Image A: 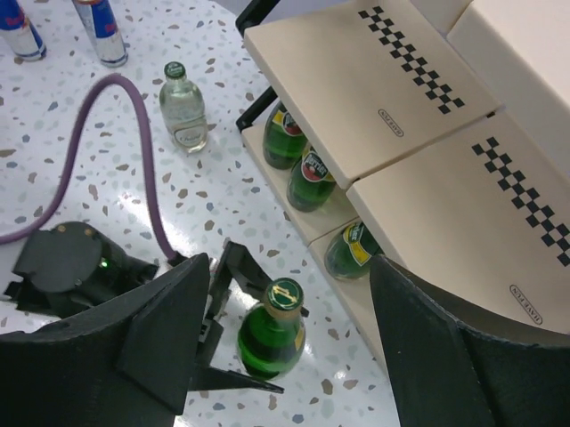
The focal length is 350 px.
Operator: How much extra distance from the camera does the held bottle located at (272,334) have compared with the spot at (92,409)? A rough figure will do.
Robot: 22 cm
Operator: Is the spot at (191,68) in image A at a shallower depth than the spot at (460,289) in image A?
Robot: no
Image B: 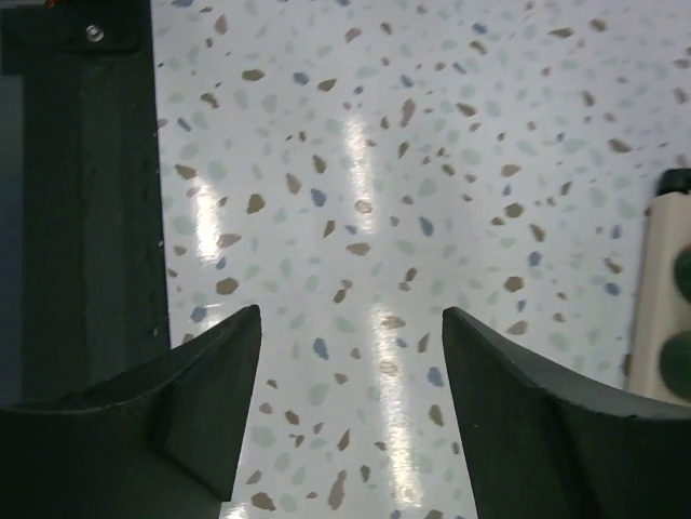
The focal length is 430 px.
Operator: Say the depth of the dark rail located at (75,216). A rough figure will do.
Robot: 36 cm
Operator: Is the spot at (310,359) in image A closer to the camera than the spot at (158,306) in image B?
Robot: no
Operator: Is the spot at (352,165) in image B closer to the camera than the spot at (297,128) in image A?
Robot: yes
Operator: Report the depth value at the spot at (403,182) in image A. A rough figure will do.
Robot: 37 cm
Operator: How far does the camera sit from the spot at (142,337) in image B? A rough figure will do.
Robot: 35 cm
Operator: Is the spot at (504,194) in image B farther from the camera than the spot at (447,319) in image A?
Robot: yes
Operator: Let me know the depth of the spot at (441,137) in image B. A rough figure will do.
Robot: 41 cm
